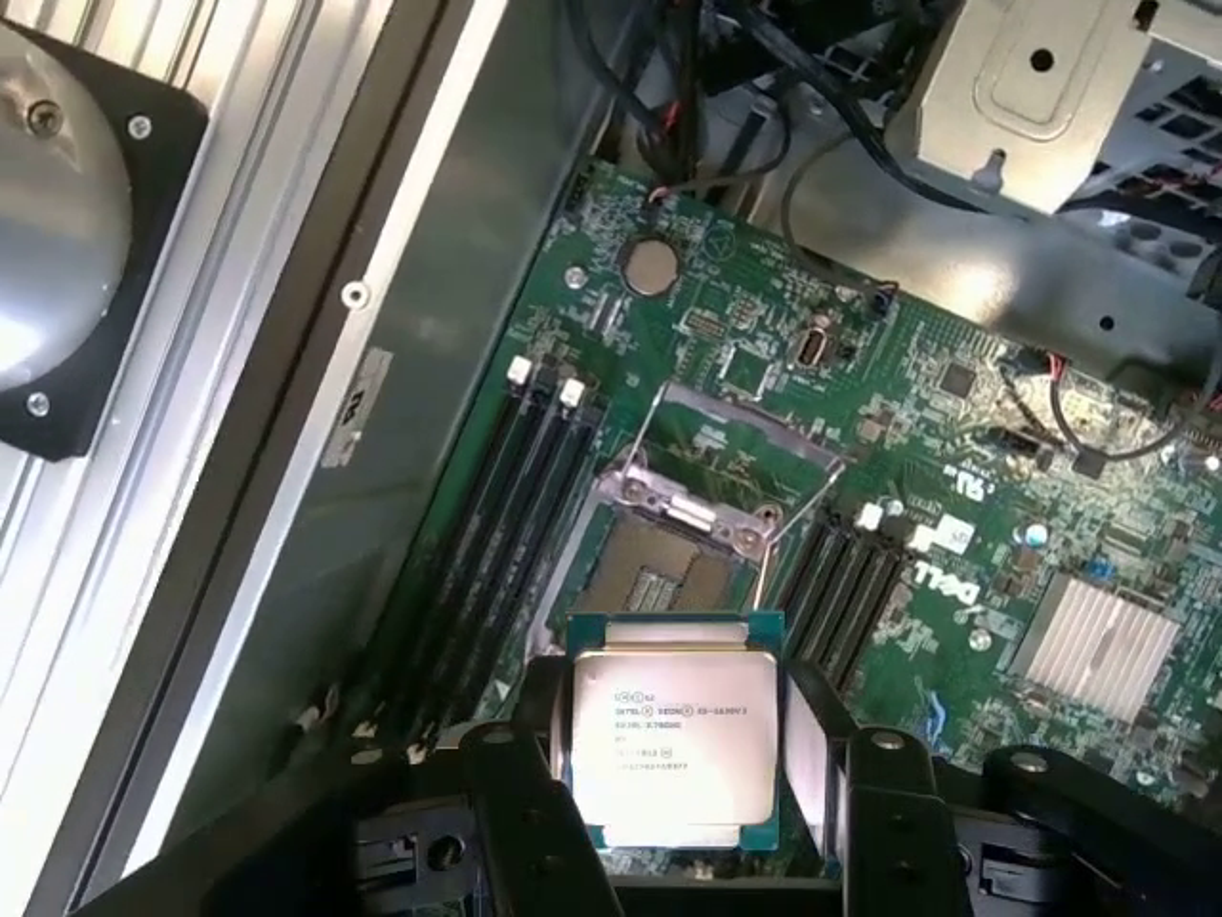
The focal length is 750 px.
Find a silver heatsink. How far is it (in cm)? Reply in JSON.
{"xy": [1093, 648], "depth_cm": 27.0}
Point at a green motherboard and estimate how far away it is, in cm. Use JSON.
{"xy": [930, 405], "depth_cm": 27.9}
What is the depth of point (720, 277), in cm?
27.9
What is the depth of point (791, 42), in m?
0.230
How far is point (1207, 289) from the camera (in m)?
0.223
